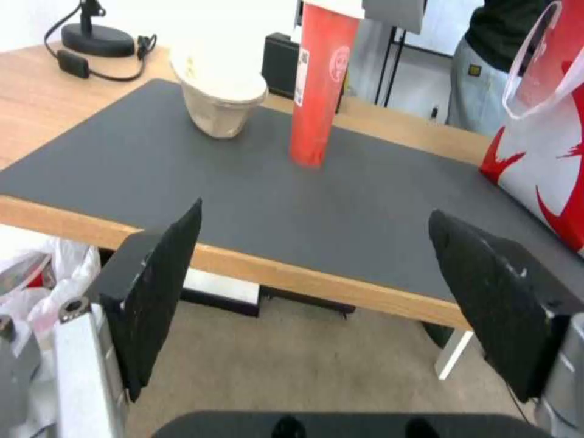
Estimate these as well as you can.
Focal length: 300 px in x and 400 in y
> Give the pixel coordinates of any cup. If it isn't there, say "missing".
(319, 85)
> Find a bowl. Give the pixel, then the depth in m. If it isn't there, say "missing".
(216, 101), 0.410 m
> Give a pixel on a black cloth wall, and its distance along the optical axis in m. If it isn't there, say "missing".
missing
